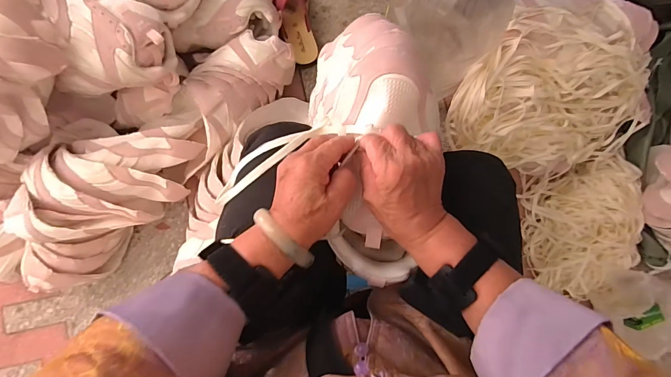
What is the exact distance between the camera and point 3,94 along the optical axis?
0.547 metres

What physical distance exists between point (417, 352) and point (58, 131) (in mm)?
773

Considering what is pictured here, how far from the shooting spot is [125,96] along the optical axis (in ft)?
2.352

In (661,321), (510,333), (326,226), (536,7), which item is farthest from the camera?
(661,321)

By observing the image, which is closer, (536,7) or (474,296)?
(474,296)

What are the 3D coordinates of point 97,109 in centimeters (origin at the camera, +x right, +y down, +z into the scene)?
(-52.6, -17.8, 82.2)

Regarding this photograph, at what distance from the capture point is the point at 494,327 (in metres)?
0.265

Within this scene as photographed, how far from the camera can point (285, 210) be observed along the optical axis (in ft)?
0.979

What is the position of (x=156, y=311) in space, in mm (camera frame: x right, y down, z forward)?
(-118, 82, 248)

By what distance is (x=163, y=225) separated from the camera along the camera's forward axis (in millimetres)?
818

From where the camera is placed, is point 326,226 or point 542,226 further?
point 542,226

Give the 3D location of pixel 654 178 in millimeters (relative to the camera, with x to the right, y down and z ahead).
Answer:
(718, -23, 740)

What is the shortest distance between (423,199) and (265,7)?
0.596m

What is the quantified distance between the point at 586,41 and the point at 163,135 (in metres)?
0.778

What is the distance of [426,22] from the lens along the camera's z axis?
519mm

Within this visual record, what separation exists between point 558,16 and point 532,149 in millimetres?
246

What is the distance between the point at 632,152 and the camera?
79.0 cm

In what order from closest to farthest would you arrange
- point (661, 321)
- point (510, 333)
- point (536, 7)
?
point (510, 333) < point (536, 7) < point (661, 321)

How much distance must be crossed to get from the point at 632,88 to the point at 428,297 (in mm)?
686

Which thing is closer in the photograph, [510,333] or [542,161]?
[510,333]

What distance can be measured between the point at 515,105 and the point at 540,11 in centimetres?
17.8

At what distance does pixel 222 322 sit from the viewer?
0.267m

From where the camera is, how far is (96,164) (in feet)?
2.091
